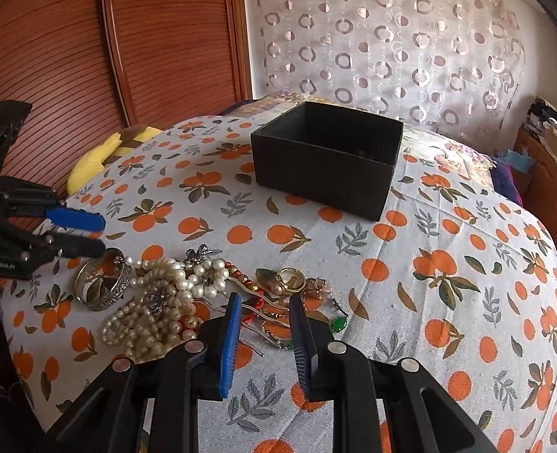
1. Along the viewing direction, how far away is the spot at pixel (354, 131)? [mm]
272 millimeters
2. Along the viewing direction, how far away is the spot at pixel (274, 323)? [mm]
141 millimeters
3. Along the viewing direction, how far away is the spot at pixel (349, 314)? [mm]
143 millimeters
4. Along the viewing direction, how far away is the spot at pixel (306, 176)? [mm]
209 millimeters
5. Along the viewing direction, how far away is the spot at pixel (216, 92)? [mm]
1108 millimeters
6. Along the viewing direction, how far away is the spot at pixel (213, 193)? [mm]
241 millimeters
